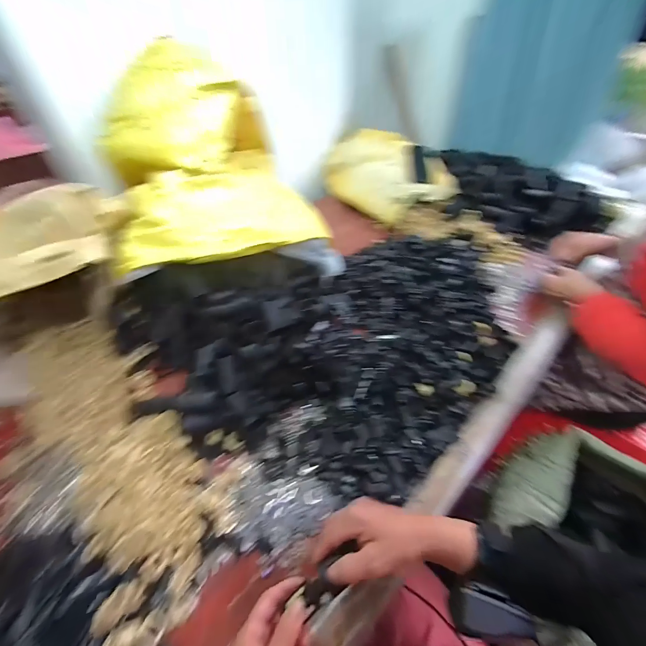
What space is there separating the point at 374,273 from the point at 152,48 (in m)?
0.92

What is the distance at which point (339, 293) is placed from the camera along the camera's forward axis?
0.68 metres

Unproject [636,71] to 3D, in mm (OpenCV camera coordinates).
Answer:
(969, -779, 910)

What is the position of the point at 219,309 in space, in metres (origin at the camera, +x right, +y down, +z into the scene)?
(-0.185, -0.024, 0.525)

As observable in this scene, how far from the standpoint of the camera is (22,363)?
1.886ft

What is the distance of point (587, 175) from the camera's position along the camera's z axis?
110.8 cm

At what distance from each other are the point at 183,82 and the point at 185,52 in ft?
0.26

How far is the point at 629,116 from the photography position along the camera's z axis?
37.24 inches

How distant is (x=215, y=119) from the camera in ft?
2.28

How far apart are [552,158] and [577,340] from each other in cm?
106.8

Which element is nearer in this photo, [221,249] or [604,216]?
[221,249]

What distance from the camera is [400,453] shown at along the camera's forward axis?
444mm

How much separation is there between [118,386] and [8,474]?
0.18 meters

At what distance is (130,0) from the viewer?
0.78 m

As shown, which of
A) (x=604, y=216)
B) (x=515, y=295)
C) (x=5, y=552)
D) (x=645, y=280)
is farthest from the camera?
(x=604, y=216)

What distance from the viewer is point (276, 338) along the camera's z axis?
0.51 m

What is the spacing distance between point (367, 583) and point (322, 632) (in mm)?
64

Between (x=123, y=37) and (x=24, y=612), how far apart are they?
1.21 metres

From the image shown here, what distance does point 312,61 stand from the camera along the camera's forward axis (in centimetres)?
109.0

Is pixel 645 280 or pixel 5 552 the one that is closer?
pixel 5 552

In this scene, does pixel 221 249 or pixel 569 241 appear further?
pixel 569 241

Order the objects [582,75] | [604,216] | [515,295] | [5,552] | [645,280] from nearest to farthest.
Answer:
[5,552] → [645,280] → [515,295] → [604,216] → [582,75]

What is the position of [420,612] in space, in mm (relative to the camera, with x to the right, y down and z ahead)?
(129, 383, 389)
